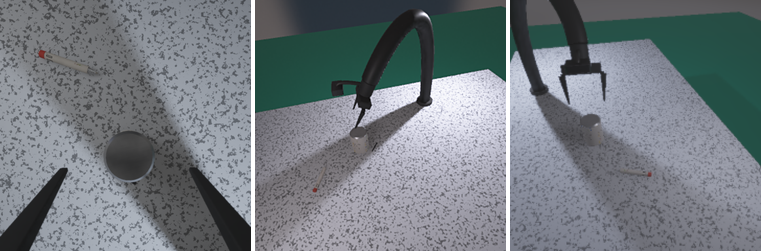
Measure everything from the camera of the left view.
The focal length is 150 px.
| Vertical TCP aim correction toward the marker at <66, 62> (wrist cam) | Up |
| the marker at <66, 62> lateral side relative to the gripper | Left |
| end effector tip to the can at <129, 156> distance | 80 millimetres |
| jaw tips to the marker at <66, 62> forward along the gripper's pointing direction | 231 millimetres |
